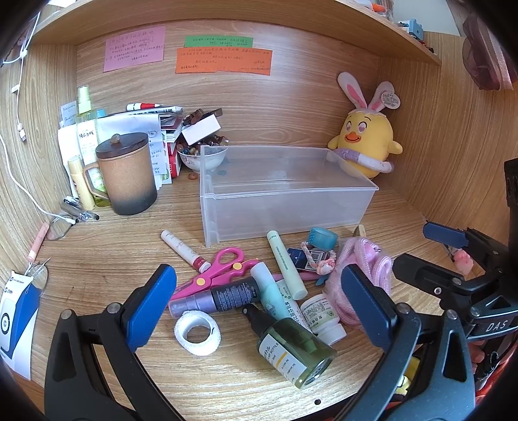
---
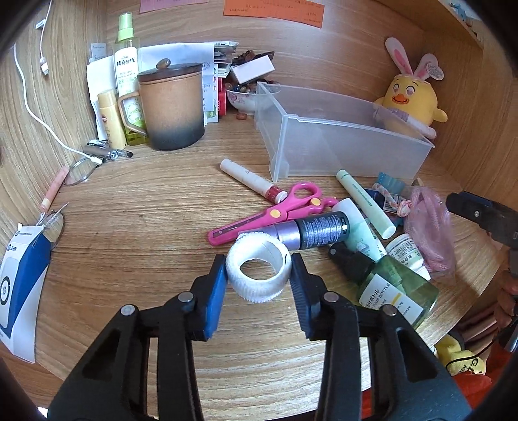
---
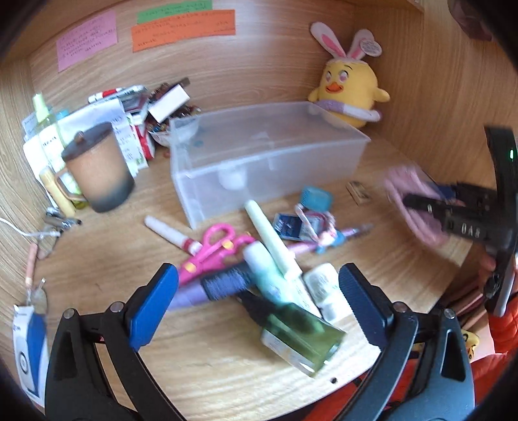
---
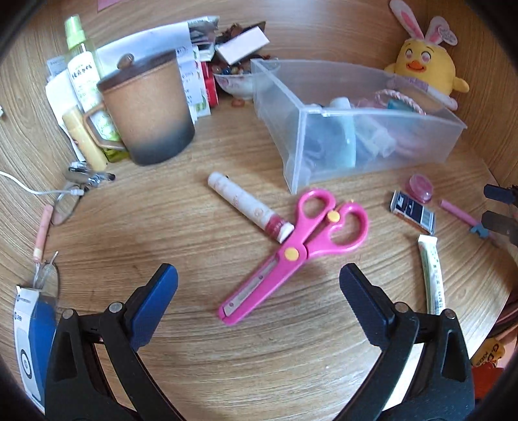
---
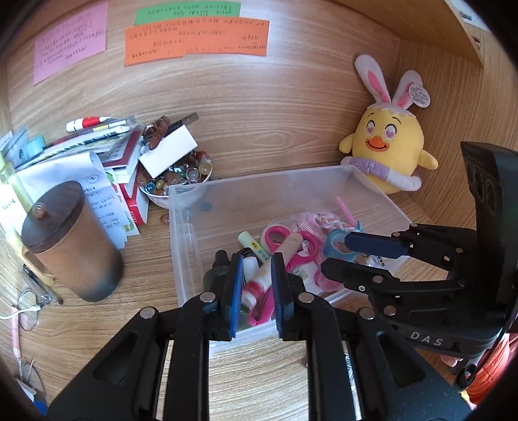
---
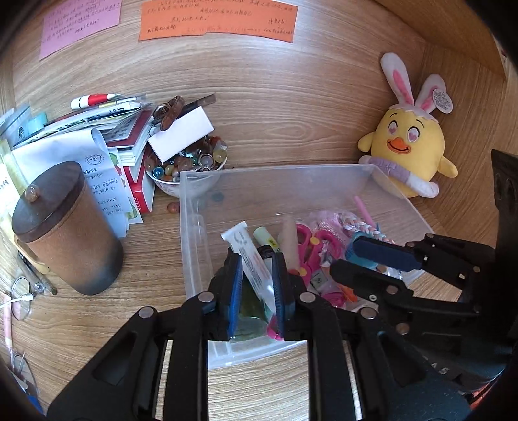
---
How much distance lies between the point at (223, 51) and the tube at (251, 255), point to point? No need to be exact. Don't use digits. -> Two hundred fifty-two millimetres
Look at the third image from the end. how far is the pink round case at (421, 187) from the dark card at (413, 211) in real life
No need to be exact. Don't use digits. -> Thirty-five millimetres
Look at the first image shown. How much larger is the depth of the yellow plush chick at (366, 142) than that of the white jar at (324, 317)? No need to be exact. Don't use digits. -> Two hundred twenty-nine millimetres
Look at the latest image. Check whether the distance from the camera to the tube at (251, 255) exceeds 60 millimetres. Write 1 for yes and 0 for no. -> 1
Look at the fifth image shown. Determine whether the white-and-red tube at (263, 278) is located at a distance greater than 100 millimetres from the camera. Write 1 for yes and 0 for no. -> 1
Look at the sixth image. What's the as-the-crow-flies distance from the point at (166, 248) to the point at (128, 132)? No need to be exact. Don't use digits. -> One hundred thirty-two millimetres
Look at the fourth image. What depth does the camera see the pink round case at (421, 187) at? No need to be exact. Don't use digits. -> One hundred fifty millimetres
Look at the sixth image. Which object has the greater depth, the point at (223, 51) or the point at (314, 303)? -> The point at (223, 51)
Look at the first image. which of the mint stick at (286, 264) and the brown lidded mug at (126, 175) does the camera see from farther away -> The brown lidded mug
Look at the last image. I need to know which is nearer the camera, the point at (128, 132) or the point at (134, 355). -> The point at (134, 355)
